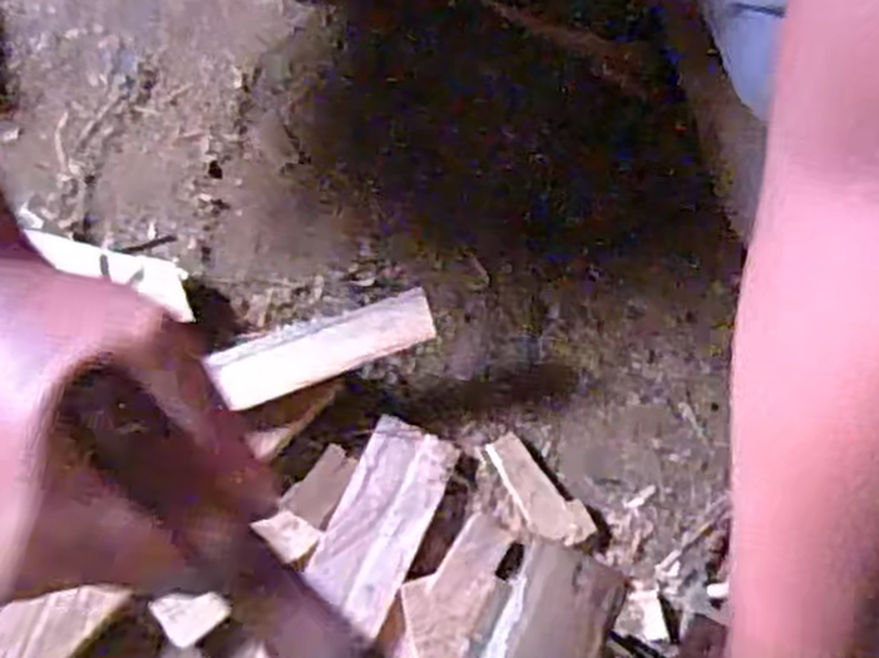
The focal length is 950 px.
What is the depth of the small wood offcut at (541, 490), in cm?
59.7
